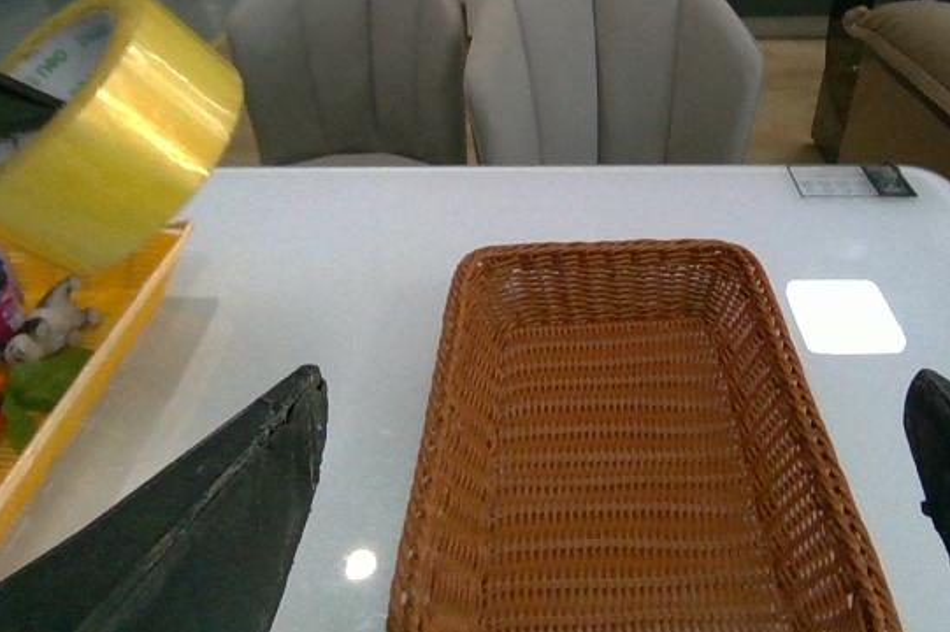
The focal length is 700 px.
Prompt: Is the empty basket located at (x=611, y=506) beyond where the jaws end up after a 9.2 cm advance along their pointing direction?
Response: Yes

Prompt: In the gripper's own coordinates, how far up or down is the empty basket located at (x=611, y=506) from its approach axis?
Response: 30.6 cm down

